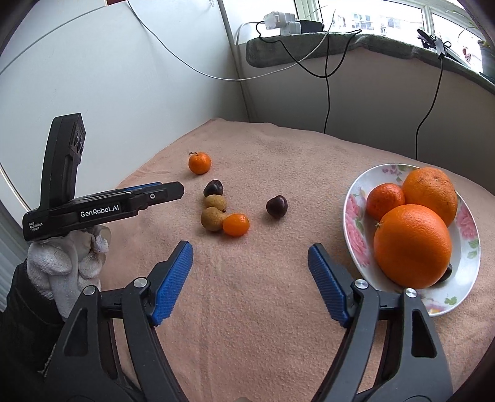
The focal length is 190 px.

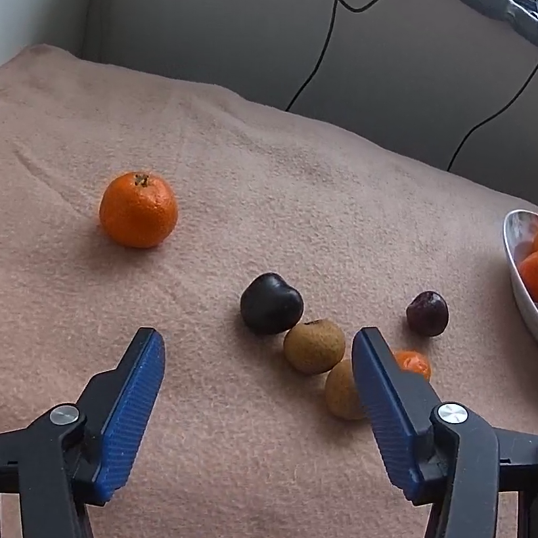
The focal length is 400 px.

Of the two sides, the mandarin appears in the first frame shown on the right.
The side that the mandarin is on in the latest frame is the left.
